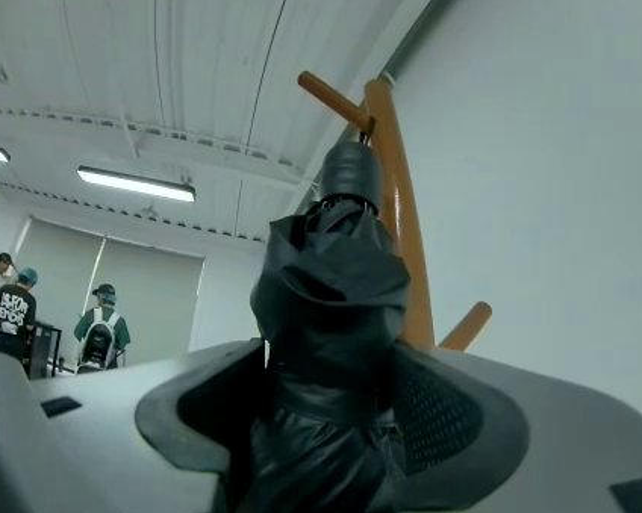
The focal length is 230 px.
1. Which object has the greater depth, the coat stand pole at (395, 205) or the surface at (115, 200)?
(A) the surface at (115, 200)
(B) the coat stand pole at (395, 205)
A
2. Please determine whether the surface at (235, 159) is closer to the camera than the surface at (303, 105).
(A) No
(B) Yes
A
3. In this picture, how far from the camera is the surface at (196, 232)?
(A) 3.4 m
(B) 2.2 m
A
